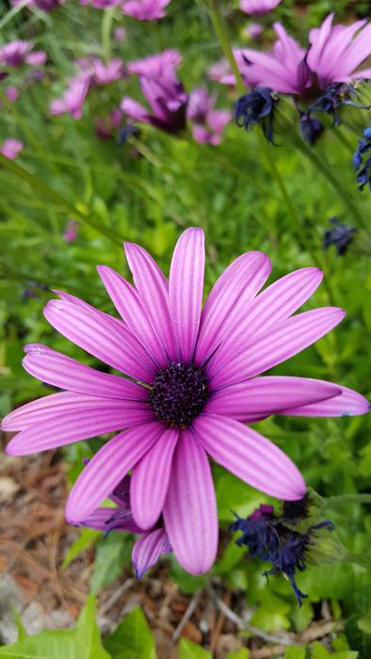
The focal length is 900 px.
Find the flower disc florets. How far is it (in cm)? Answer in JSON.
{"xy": [178, 393], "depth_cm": 19.6}
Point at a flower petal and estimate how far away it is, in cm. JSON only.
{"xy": [74, 424], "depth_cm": 17.8}
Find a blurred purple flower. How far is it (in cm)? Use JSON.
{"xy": [128, 523], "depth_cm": 21.2}
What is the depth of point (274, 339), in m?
0.180
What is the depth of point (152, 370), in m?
0.208
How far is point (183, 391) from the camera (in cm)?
19.8
